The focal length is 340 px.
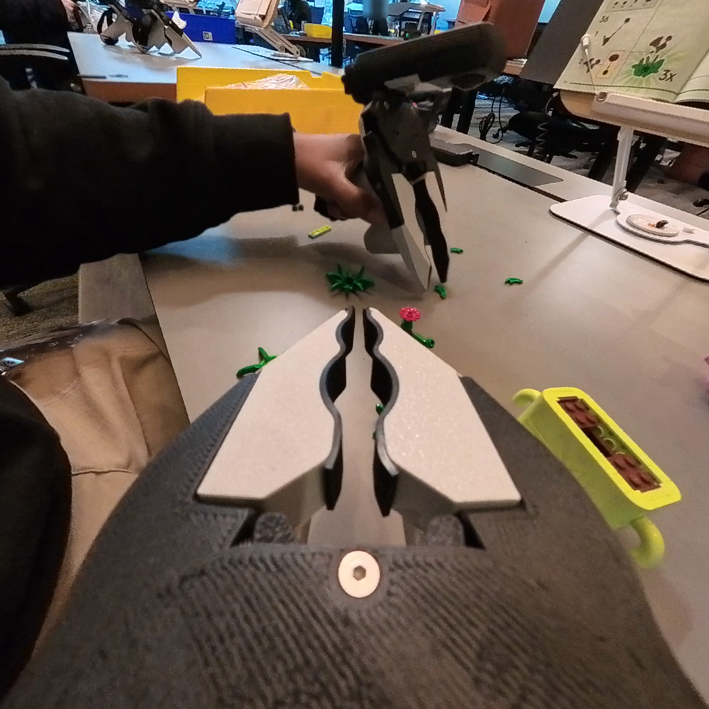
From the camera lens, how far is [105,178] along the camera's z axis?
0.840 ft

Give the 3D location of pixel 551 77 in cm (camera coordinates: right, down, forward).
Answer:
(25.7, -36.1, 42.0)

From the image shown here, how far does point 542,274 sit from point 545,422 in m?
0.239

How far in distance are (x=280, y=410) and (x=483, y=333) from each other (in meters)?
0.236

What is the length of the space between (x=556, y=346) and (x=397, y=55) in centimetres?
25.3

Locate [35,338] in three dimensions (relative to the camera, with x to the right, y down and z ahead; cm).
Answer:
(-28.5, -1.5, 30.7)

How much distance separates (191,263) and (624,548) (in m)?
0.378

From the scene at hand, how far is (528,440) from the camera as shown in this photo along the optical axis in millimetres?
76

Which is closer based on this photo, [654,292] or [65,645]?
[65,645]

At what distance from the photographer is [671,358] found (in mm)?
273

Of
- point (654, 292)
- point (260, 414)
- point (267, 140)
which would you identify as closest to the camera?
point (260, 414)

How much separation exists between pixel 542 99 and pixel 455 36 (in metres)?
2.053

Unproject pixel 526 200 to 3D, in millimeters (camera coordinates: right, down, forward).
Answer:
(269, -242, 512)

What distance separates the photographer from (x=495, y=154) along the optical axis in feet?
2.282

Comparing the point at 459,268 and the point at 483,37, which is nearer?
the point at 483,37

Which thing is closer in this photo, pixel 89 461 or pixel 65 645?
pixel 65 645

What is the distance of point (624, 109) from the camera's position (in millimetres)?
356

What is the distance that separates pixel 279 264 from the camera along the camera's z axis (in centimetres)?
33.3

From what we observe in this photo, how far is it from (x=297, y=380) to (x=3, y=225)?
29.8 centimetres

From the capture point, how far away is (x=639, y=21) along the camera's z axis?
35.1 centimetres

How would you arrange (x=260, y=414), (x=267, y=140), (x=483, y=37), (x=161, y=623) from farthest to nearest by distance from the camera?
(x=267, y=140), (x=483, y=37), (x=260, y=414), (x=161, y=623)

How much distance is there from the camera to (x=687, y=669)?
0.139 meters

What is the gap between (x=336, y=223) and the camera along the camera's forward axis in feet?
1.341
